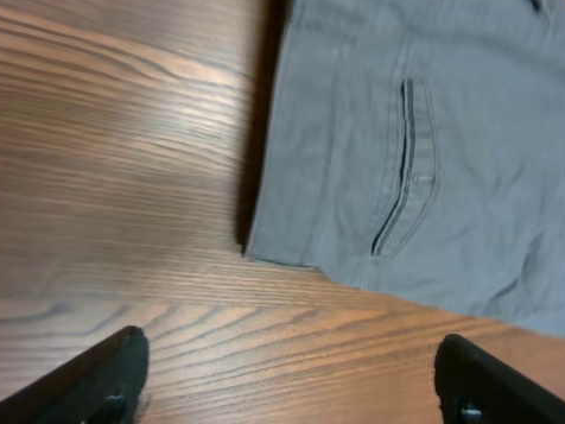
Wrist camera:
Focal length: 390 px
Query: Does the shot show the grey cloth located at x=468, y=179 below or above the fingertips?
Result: Above
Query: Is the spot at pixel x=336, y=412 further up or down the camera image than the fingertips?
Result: Down
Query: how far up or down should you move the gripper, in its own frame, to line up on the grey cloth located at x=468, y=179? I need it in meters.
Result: Down: 0.05 m
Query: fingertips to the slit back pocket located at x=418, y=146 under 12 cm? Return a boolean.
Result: False
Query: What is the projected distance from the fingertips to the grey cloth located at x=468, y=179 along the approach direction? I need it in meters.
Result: Approximately 0.24 m
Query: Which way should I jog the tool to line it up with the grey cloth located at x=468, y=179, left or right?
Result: Right
